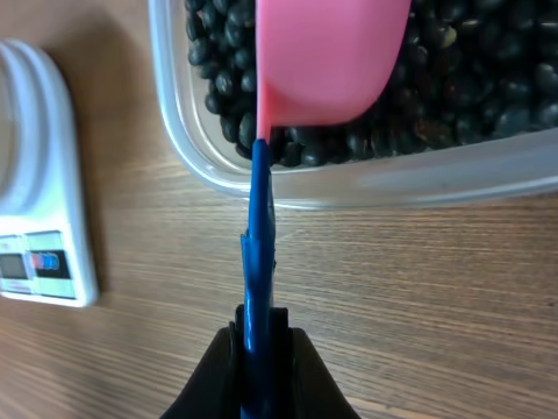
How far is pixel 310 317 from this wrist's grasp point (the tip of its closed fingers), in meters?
0.102

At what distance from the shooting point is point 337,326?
18.5 centimetres

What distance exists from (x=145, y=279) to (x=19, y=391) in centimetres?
27.3

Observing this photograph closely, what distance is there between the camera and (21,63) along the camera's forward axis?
26.6 centimetres

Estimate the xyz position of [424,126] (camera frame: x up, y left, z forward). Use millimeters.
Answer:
(25, -44, 116)

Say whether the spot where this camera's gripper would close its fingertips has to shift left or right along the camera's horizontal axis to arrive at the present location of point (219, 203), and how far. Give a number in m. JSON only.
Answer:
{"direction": "left", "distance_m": 0.031}

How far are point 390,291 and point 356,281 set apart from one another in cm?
1.6

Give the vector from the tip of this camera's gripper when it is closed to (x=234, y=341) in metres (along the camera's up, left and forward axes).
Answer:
(0.006, 0.006, -0.012)

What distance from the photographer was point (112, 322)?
0.943 feet

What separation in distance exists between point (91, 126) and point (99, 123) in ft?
0.036

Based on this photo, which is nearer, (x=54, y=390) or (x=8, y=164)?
(x=8, y=164)

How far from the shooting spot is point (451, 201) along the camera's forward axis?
9.3cm

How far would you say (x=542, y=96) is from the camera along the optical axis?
0.101 m

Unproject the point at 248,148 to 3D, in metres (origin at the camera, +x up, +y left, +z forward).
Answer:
(0.022, 0.011, 0.136)

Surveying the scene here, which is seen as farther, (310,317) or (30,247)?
(30,247)

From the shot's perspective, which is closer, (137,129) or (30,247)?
(137,129)

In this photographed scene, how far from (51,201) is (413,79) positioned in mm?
268

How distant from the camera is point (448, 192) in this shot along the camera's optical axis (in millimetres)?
91

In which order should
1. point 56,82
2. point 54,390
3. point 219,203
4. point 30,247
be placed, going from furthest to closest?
point 54,390
point 30,247
point 56,82
point 219,203

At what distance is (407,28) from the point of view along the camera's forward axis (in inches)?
4.92

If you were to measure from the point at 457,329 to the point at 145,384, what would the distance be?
0.220 metres

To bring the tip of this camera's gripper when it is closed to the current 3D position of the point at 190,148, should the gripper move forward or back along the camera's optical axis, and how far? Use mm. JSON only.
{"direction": "forward", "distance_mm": 35}

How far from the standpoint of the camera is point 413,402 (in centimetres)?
16.8

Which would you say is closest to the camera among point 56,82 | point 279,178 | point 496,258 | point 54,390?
point 279,178

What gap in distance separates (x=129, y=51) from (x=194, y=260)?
14.9 cm

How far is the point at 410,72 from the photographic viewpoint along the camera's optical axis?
0.398ft

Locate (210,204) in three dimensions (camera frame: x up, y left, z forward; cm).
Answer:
(0.3, 4.1, 22.3)
